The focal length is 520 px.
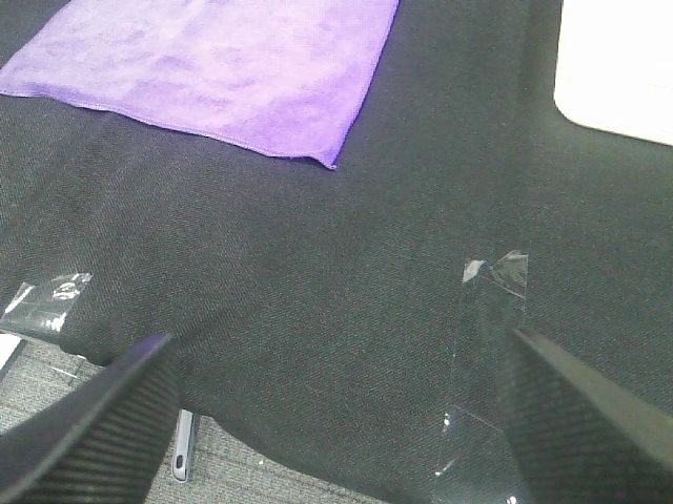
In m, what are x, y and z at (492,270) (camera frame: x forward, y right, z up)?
(0.384, 0.113, -0.027)

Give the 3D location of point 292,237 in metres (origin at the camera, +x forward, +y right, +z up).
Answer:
(0.395, -0.033, -0.003)

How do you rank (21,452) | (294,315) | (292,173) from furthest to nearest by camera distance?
(292,173) → (294,315) → (21,452)

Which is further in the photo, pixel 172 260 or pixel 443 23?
pixel 443 23

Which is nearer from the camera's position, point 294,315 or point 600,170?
point 294,315

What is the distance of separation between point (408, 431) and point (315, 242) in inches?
5.81

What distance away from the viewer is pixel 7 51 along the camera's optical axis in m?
0.503

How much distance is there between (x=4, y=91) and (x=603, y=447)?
53.9 cm

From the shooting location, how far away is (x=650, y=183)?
0.436m

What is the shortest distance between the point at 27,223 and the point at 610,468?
41.9 centimetres

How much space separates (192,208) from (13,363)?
83.2 centimetres

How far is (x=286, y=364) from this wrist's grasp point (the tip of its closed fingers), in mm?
228

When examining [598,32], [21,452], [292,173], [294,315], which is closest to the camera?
[21,452]

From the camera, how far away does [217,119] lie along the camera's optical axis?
0.462 metres

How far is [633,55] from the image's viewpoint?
0.527 metres

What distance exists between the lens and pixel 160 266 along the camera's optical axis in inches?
14.87

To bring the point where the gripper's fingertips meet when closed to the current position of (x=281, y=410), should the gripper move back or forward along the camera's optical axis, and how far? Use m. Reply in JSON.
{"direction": "forward", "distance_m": 0.204}

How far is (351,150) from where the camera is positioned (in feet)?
1.465

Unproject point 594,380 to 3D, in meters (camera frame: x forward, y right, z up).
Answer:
(0.093, 0.045, -0.026)

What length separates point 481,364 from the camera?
34.4 centimetres

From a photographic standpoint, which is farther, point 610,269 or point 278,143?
point 278,143

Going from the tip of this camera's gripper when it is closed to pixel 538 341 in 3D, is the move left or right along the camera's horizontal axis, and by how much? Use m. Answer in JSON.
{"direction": "right", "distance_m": 0.041}

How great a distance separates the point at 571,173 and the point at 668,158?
0.296 feet

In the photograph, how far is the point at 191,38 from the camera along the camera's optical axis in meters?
0.522

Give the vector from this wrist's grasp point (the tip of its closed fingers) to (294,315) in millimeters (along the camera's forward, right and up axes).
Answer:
(239, -29, -25)

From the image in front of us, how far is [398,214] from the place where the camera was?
0.410 m

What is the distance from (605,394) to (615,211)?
37.7 centimetres
